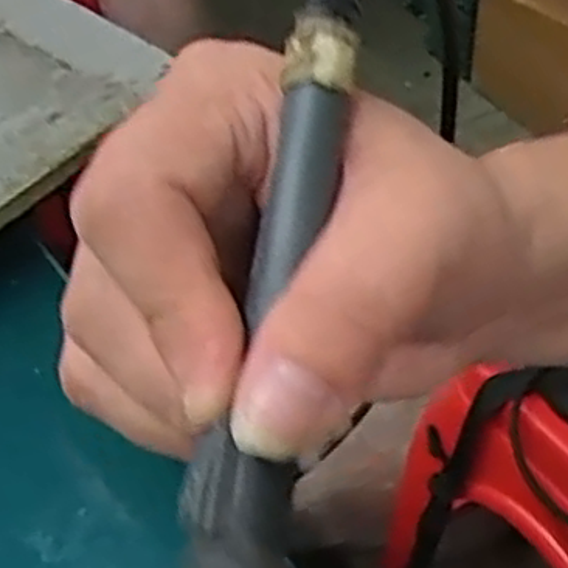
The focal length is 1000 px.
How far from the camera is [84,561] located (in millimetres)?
253

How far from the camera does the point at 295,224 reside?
0.616 ft

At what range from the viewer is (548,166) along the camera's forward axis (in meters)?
0.255

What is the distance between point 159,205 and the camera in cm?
18.0

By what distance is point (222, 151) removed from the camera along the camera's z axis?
193 millimetres

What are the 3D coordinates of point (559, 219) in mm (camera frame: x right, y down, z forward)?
(68, -16, 244)

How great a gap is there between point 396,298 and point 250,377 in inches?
1.11

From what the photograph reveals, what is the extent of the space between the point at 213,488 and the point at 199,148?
0.062 m

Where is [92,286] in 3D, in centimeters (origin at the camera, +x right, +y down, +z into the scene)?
(-3.5, 0.1, 19.4)

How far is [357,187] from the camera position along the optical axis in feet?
0.629

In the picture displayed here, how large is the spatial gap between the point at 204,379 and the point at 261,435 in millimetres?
18

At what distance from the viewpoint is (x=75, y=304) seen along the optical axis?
0.198 metres

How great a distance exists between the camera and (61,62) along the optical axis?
36.7cm

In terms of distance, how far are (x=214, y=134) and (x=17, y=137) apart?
0.547 feet

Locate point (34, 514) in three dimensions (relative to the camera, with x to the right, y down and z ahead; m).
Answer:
(-0.065, 0.061, 0.267)

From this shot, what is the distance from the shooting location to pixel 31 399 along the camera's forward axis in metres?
0.297
